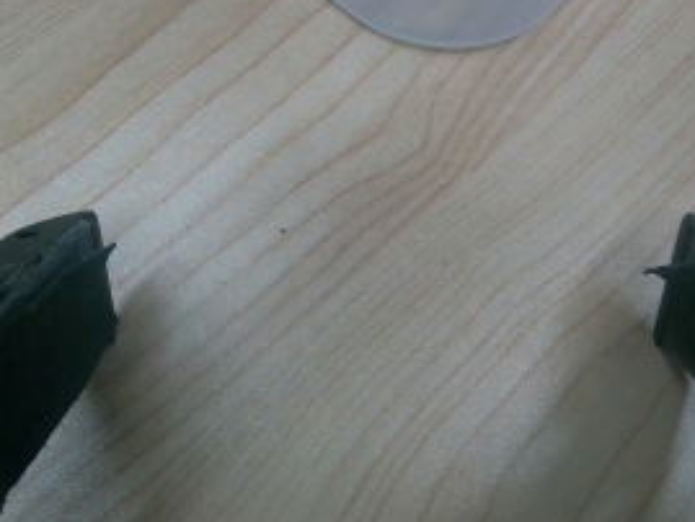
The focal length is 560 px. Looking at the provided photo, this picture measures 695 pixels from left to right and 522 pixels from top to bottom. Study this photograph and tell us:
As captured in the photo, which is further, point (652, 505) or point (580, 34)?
point (580, 34)

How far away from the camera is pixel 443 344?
0.10 metres

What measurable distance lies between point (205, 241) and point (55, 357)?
0.04m

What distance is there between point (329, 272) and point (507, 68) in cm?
5.9

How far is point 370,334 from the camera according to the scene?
0.315ft

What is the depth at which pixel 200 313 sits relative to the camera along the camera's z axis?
0.10m

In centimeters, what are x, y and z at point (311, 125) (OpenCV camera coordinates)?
(-0.7, -2.7, 11.1)

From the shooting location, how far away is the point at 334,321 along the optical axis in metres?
0.10

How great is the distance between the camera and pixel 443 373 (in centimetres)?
9.4

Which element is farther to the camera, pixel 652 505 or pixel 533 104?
pixel 533 104

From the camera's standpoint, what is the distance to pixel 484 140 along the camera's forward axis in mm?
110

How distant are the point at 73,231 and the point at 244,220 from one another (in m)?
0.03

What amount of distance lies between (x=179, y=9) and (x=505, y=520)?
0.12m

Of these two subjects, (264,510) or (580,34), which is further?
(580,34)

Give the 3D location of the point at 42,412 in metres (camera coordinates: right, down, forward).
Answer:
(-0.038, 0.019, 0.069)

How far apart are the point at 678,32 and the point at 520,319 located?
7.7 cm

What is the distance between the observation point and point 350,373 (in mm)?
94

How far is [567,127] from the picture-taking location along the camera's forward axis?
0.367 feet

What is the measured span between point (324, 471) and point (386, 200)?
0.05m

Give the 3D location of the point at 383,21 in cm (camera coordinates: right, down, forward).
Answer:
(0.8, -5.2, 12.0)

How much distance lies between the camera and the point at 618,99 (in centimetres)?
11.4
